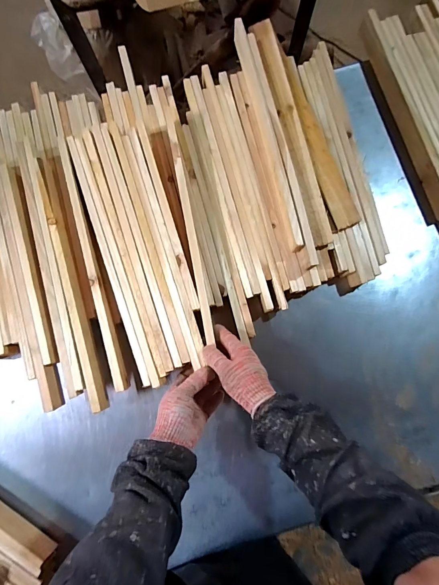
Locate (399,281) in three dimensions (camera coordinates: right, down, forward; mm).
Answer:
(389, -23, 661)

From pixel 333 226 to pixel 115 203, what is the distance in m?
0.43

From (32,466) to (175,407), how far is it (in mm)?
365

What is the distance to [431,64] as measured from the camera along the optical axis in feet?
2.20

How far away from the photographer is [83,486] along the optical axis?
0.60 meters

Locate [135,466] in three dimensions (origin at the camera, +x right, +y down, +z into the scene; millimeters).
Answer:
(-109, 226, 397)

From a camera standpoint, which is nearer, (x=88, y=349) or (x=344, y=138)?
(x=88, y=349)

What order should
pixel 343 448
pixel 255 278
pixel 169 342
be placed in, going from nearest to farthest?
pixel 343 448
pixel 169 342
pixel 255 278

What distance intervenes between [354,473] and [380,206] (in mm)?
570

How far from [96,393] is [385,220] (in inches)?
27.64

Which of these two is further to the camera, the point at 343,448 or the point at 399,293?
the point at 399,293

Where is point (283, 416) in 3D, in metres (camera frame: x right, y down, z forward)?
(0.090, 0.175, 0.431)

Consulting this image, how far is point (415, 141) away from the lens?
2.212 ft

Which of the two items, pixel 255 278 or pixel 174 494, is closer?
pixel 174 494

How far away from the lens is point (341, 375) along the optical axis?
0.62 m

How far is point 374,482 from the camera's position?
34.9 centimetres

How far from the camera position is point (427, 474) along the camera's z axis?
0.59 meters

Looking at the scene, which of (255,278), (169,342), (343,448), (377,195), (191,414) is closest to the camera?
(343,448)

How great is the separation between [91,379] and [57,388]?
0.08 metres

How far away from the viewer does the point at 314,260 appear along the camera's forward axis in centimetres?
56.0

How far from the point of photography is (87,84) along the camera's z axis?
1.16 metres

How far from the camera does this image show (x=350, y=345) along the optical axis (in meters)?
0.64

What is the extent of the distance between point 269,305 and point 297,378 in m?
0.16
